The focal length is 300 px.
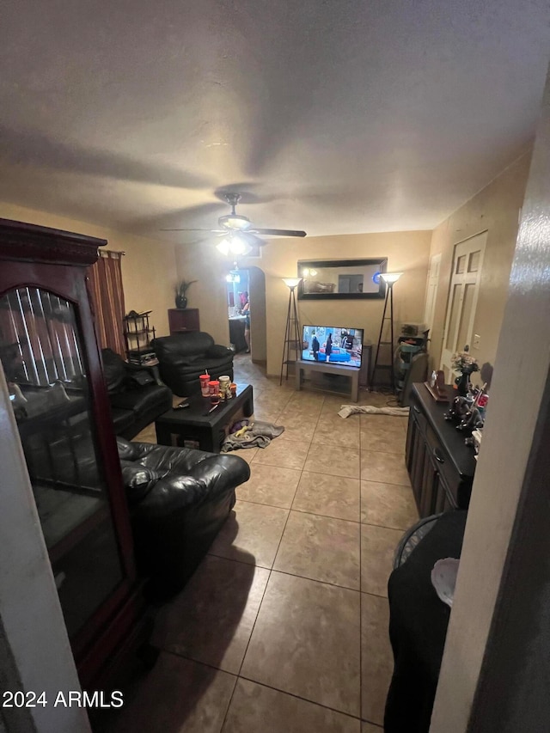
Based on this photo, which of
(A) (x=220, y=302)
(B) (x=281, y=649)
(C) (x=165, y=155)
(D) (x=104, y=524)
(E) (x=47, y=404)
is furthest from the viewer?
(A) (x=220, y=302)

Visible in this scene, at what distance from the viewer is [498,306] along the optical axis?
82.6 inches

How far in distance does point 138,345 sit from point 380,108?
435 centimetres

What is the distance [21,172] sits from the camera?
2094mm

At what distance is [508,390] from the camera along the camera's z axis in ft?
1.45

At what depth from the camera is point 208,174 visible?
7.00ft

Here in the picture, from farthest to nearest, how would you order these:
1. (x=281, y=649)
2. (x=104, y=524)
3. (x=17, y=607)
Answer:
1. (x=281, y=649)
2. (x=104, y=524)
3. (x=17, y=607)

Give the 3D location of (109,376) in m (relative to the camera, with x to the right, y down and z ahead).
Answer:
(-1.92, 0.12, 3.42)

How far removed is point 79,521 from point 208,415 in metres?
1.81

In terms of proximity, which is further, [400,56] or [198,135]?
[198,135]

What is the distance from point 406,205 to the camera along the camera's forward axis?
9.93ft

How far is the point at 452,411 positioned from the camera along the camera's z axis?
1.83 meters

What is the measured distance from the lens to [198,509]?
151cm

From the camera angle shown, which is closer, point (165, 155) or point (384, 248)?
point (165, 155)

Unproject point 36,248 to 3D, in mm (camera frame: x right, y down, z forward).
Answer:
(-658, -325, 815)

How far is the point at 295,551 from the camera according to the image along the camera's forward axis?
192 cm

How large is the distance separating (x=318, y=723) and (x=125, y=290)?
4800 millimetres

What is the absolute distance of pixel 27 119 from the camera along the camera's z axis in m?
1.43

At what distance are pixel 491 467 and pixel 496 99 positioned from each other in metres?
1.69

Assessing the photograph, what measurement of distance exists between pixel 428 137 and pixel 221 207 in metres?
2.06

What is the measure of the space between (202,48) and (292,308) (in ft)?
13.6

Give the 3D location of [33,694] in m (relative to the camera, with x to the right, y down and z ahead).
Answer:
(-0.47, 0.64, 0.57)

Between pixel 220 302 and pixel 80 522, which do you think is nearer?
pixel 80 522
